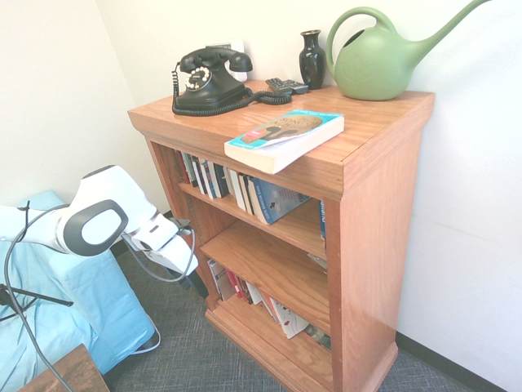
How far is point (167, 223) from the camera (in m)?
0.650
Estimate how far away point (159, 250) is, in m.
0.628
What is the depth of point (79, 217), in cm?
55.5
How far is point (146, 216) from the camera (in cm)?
64.6
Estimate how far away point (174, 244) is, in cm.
63.4
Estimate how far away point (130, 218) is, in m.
0.617
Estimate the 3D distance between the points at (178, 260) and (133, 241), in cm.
10.4
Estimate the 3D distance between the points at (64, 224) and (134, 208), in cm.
11.9
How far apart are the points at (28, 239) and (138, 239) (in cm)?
19.3
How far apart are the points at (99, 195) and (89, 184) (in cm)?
3.0
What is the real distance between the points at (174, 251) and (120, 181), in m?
0.170
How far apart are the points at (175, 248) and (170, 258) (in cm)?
2.1
